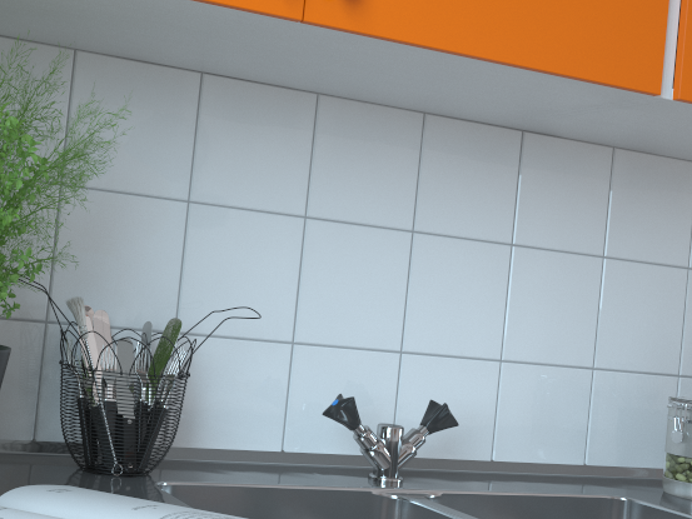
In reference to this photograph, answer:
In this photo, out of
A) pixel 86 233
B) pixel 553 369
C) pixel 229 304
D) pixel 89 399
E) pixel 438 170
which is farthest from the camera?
pixel 553 369

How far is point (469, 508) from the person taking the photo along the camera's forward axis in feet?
5.19

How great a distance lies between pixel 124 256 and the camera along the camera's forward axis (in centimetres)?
150

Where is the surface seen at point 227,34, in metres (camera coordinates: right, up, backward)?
(-0.14, 0.27, -1.32)

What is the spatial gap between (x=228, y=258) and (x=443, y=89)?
0.38 m

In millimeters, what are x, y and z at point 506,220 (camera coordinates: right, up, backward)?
(252, 62, -1822)

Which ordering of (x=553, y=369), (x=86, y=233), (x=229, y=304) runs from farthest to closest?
(x=553, y=369), (x=229, y=304), (x=86, y=233)

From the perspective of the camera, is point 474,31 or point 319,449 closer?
point 474,31

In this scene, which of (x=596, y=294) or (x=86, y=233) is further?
(x=596, y=294)

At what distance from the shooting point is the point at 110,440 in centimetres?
134

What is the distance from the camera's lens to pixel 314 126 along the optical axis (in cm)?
165

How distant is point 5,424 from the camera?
143 cm

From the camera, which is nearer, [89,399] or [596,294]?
[89,399]

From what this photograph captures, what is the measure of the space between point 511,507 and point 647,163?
2.22ft

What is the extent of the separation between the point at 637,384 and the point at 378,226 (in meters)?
0.57

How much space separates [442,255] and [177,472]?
57 centimetres

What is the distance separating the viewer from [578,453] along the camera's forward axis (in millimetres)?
1900

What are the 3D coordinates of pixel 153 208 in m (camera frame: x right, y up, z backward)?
(-0.27, 0.07, -1.53)

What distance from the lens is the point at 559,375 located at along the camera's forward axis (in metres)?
1.88

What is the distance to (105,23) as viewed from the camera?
131 centimetres

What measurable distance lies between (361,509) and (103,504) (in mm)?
574

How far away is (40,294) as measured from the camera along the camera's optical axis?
1.45 meters

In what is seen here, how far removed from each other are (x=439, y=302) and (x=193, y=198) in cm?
44
